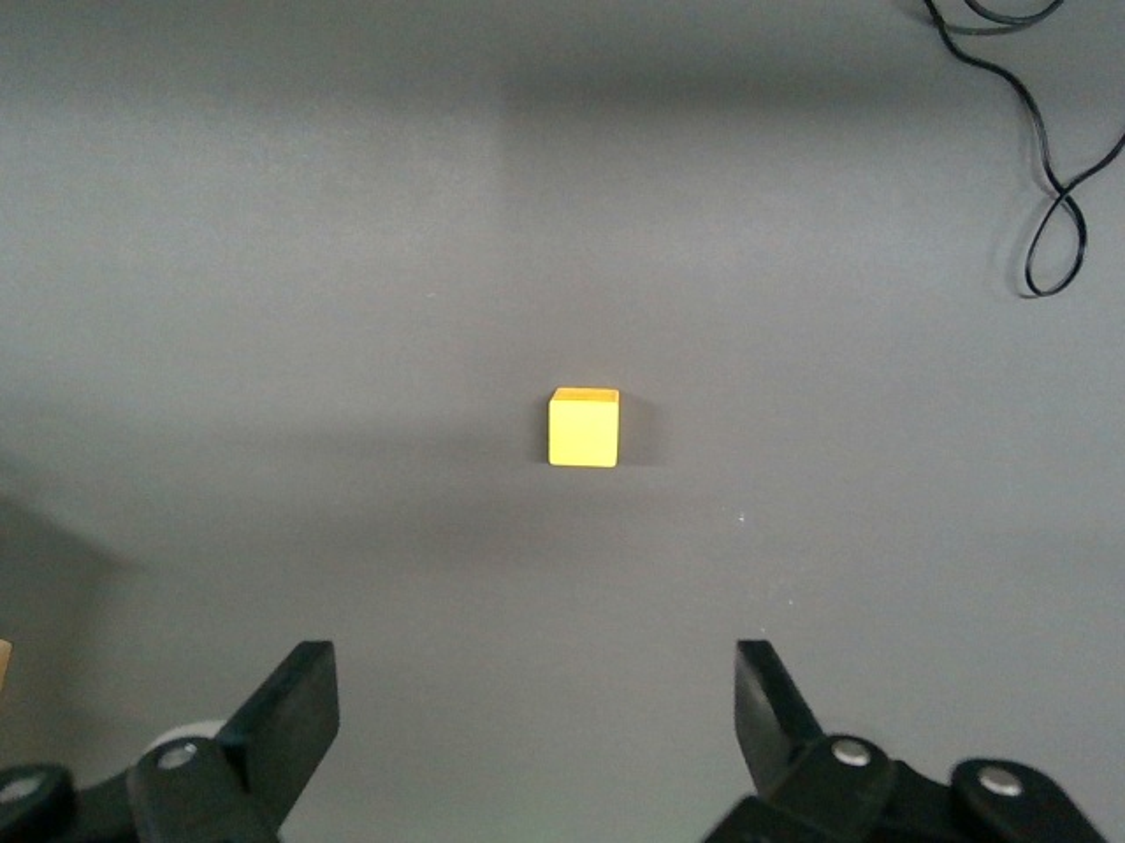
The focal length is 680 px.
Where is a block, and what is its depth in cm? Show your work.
Pixel: (584, 429)
Edge pixels: (584, 389), (584, 466)
Apparent span = 466 - 389 = 77 px
Actual span ≈ 5.9 cm
Depth = focal length · actual span / apparent span = 680 · 5.9 / 77 = 52.1 cm
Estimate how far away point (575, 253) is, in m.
0.527
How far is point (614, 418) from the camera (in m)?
0.504
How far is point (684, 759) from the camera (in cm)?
62.5
